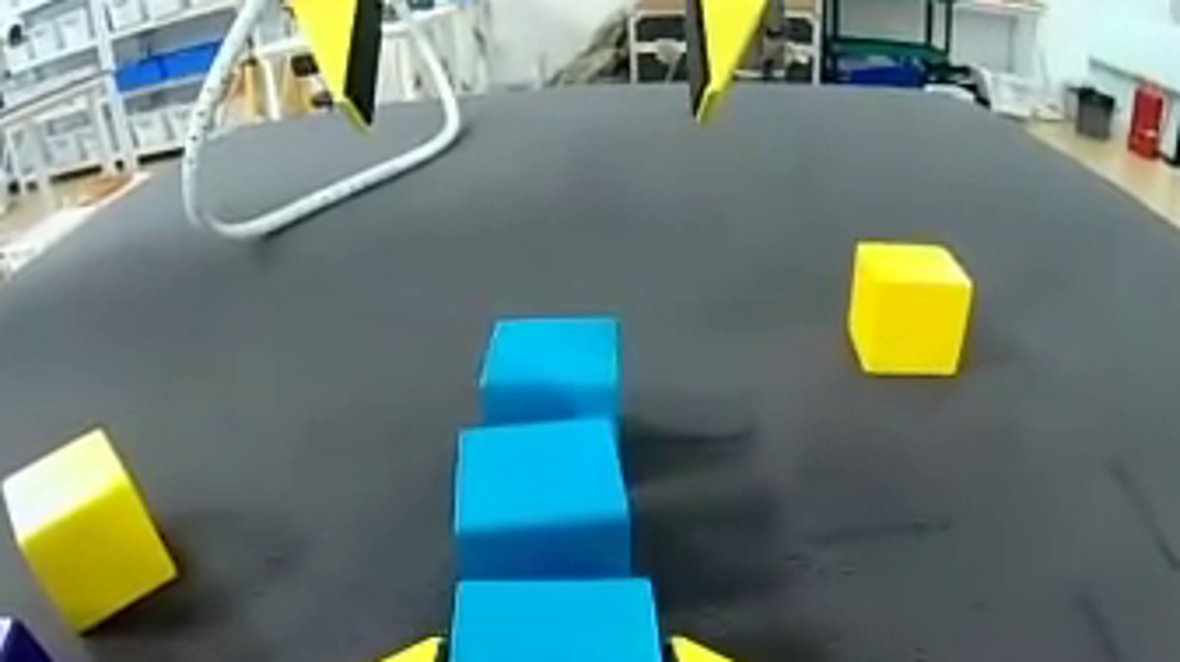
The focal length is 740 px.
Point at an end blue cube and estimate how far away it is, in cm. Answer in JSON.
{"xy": [547, 369], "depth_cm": 16.4}
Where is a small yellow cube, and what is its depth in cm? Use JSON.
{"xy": [82, 527], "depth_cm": 12.9}
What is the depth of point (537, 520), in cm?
12.3
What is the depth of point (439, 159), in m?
0.429
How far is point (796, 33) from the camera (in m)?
3.362
